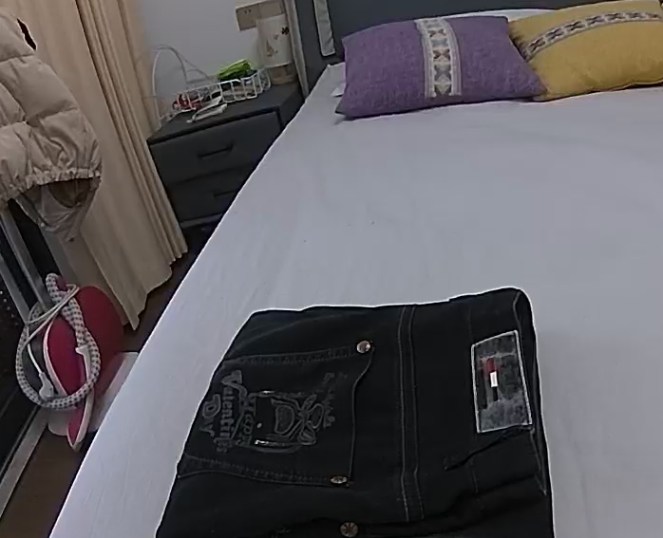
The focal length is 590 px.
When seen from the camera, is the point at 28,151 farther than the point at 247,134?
No

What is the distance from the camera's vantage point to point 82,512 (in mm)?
450

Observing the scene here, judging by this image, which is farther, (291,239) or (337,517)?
(291,239)

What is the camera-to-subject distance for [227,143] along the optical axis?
1.961 meters

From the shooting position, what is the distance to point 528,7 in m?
1.894

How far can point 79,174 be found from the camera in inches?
53.85

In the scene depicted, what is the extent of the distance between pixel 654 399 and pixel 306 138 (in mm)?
949

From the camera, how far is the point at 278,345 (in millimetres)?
507

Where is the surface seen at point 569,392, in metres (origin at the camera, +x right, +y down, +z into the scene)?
(0.187, 0.095, 0.428)

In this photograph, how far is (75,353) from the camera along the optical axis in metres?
1.444

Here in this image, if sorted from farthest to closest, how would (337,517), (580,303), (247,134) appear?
(247,134) > (580,303) > (337,517)

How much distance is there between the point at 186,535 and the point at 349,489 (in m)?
0.124

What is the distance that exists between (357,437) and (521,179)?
540mm

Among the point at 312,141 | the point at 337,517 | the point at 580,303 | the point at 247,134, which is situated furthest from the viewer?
the point at 247,134

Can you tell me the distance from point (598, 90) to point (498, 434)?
1082 millimetres

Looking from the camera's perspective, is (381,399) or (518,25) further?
(518,25)

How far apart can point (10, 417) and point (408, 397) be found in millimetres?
1549

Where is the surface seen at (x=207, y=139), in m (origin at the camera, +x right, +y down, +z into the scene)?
(-0.433, -0.453, 1.964)

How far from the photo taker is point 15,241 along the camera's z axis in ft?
4.468

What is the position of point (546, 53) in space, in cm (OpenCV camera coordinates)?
(47.0, -52.8, 125.1)

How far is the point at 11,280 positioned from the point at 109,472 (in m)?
1.294

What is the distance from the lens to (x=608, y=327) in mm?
485

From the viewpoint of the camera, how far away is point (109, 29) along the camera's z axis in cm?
182.8
